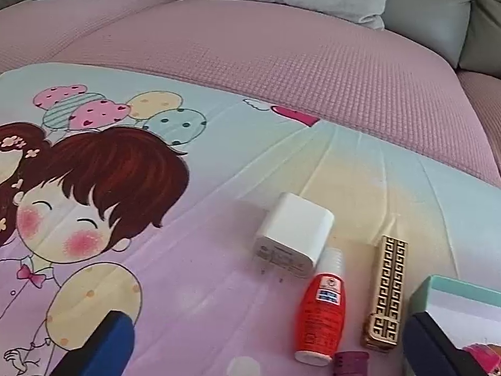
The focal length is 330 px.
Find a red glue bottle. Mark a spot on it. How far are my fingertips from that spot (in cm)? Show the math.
Where the fingertips would meet: pixel (265, 308), depth ≈ 13.1 cm
Red glue bottle: pixel (320, 317), depth ≈ 18.1 cm
Forward = object depth − fingertip depth = 18.1 − 13.1 = 5.0 cm
Right of the fingertips ≈ 3.1 cm
Down from the fingertips ≈ 1.9 cm
Distance = √(forward² + right² + down²) = √(5.0² + 3.1² + 1.9²) = 6.2 cm
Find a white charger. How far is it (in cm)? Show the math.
Pixel: (293, 233)
Edge pixels: (278, 265), (308, 201)
Apparent size = √((308 − 278)² + (265 − 201)²) = 71 px
Real size ≈ 4.7 cm
Distance = focal length × real size ÷ apparent size = 330 × 4.7 ÷ 71 = 21.8 cm
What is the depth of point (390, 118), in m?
0.382
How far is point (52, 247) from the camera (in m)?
0.200
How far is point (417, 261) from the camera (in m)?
0.230
